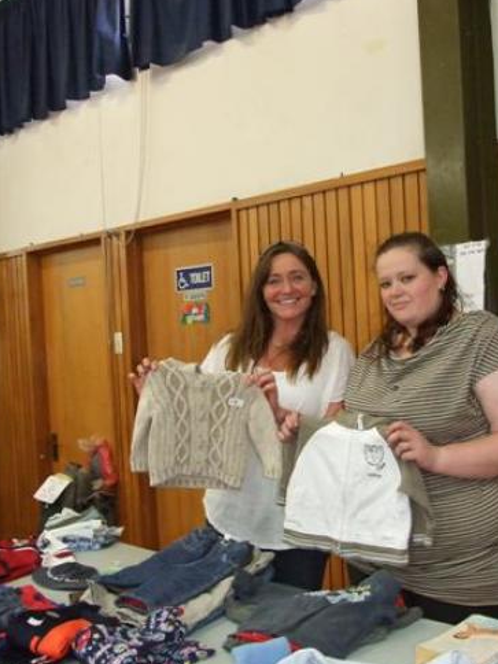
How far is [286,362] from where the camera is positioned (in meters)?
2.24

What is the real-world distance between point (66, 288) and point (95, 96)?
51.2 inches

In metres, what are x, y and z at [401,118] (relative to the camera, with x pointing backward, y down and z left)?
(-3.20, -0.92, -0.66)

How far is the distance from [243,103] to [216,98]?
0.70ft

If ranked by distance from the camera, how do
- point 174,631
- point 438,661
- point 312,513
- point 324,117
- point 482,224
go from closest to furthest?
1. point 438,661
2. point 174,631
3. point 312,513
4. point 482,224
5. point 324,117

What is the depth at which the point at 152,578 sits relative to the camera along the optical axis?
1972 millimetres

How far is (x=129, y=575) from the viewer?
79.4 inches

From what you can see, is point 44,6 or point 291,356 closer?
point 291,356

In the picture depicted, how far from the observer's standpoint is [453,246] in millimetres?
2735

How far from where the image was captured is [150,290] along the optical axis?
15.0 ft

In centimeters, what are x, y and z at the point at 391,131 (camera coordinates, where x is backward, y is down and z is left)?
(-324, -88, -63)

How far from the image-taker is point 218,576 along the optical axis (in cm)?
193

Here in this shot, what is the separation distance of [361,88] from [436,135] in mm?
677

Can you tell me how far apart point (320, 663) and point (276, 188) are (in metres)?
2.70

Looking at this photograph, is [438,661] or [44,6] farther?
[44,6]

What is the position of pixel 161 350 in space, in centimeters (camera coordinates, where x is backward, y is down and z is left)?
(-452, 11, 53)

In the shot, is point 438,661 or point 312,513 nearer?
point 438,661

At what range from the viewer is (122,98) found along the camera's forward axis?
4.60 metres

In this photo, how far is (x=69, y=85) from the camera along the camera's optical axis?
4.84 meters

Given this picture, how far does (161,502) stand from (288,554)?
2524 mm

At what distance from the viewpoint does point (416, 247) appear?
74.2 inches

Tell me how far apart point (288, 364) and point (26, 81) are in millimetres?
3832

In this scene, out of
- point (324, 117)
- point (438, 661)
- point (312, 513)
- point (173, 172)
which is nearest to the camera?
point (438, 661)
